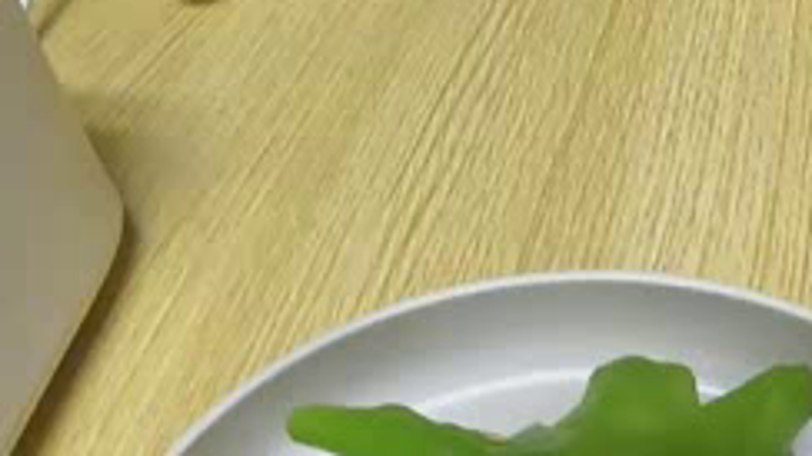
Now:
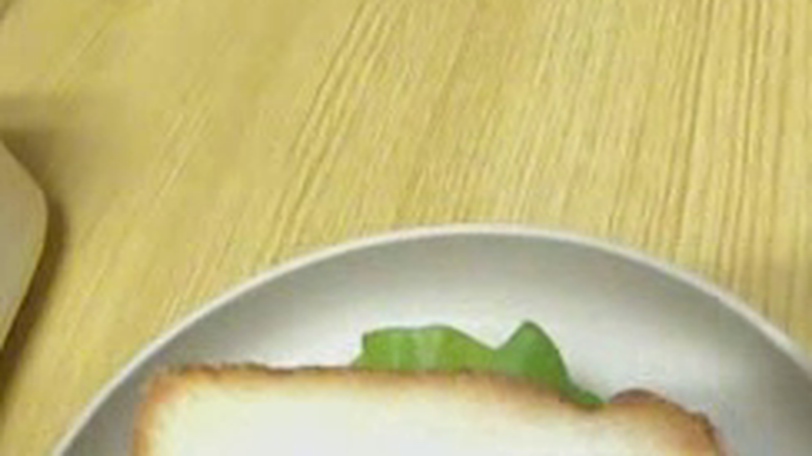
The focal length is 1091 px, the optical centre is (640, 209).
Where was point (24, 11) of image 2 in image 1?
[87, 9]
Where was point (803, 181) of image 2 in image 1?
out of view
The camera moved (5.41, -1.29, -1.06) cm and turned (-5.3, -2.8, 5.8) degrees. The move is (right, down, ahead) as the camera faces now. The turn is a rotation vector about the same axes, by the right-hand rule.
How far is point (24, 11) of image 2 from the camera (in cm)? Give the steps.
In image 1: (87, 9)
Lens distortion: too large to triangulate
Estimated depth ≈ 44.4 cm
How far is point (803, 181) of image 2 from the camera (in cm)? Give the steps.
In image 1: out of view, so can't triangulate
Estimated depth ≈ 31.4 cm
